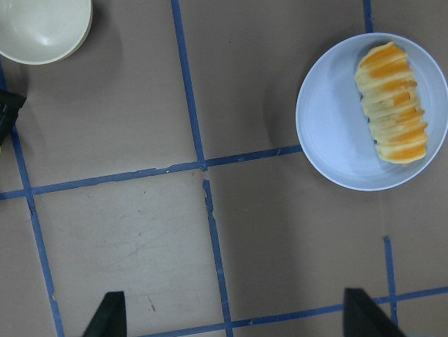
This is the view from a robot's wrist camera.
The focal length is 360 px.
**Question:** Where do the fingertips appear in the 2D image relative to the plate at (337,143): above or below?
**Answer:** below

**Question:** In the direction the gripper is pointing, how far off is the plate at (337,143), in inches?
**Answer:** 13

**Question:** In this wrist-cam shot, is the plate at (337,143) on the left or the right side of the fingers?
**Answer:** right

